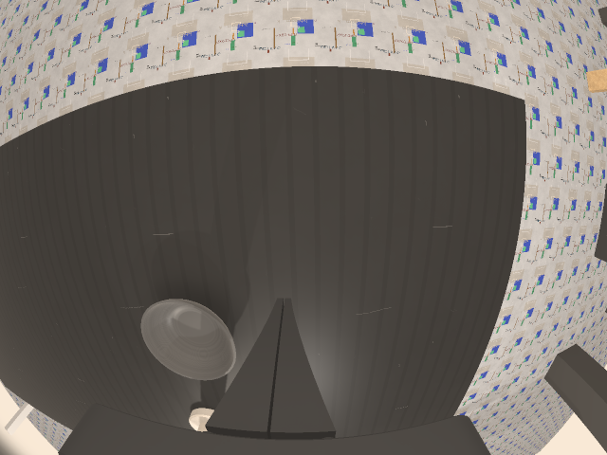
(1) Between the surface at [375, 88] and the surface at [271, 207], what's the distance?
Solution: roughly 18.5 cm
(2) Which is closer to where the photo was taken from, the bowl at [189, 339] or the surface at [245, 49]?
Solution: the bowl at [189, 339]
(3) Estimate how far the surface at [509, 340] lies from the bowl at [189, 339] in the physical scene.
Solution: roughly 169.3 cm
(4) which is nearer, the surface at [375, 88] or the surface at [370, 276]
Solution: the surface at [375, 88]
(5) Let me know the depth of the surface at [271, 207].
Solution: roughly 30.3 cm
